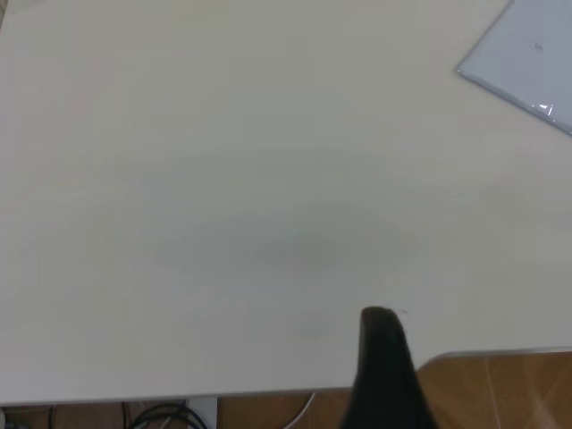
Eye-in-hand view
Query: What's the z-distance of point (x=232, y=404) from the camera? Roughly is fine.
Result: 123 cm
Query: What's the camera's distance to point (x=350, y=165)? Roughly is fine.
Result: 53 cm
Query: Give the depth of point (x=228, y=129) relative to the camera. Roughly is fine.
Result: 55 cm
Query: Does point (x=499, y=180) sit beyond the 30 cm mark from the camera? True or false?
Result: True
